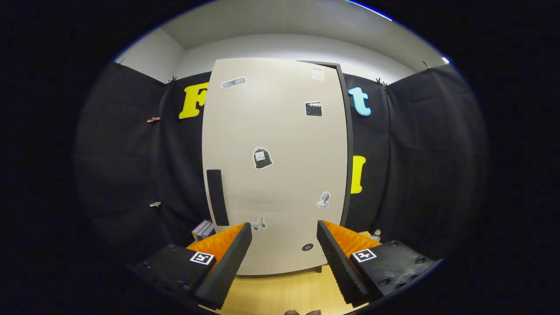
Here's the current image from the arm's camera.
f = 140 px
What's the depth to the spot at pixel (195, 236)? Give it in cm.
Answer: 47
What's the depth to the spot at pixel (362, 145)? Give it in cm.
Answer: 96
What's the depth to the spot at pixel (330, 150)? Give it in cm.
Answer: 36
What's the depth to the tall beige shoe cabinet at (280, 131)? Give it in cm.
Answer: 33
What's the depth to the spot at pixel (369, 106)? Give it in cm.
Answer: 93
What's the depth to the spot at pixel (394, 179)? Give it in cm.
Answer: 90
